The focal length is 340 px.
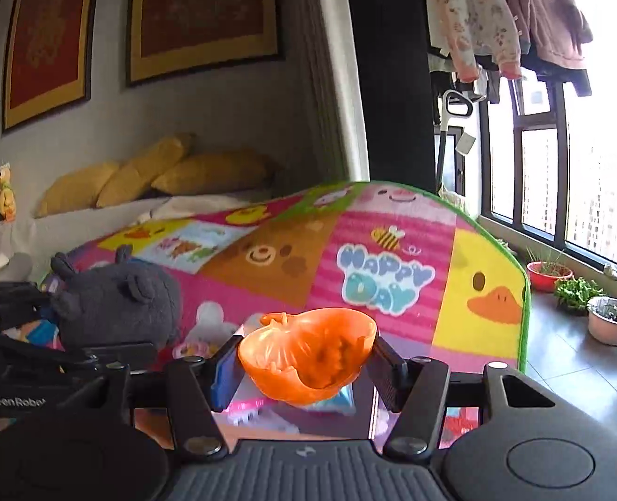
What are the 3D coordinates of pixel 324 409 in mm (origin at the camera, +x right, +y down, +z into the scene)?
(17, 160, 327)

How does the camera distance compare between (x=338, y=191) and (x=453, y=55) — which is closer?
(x=338, y=191)

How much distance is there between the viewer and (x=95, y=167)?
4.047 ft

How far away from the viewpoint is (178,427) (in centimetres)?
6.0

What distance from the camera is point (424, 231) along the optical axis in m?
0.535

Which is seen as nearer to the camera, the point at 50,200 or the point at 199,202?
the point at 199,202

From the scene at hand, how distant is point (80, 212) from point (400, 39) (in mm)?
1292

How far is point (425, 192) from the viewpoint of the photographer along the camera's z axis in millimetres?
600

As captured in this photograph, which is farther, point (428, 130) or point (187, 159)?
point (187, 159)

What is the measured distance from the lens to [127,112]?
126.2 centimetres

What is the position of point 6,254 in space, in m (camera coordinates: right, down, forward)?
(-1.409, 0.007, 1.178)

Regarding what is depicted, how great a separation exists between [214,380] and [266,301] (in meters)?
0.428

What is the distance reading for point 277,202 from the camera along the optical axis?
856 mm

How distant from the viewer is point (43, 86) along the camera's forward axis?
1204 millimetres

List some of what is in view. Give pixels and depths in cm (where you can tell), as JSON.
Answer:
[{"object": "plush toy", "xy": [119, 305]}, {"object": "mat", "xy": [346, 262], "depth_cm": 52.5}, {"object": "orange plastic toy shell", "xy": [308, 355], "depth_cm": 12.3}]

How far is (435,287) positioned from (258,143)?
982 millimetres

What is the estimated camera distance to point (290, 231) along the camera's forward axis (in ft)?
1.911

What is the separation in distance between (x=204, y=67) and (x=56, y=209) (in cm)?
84.6
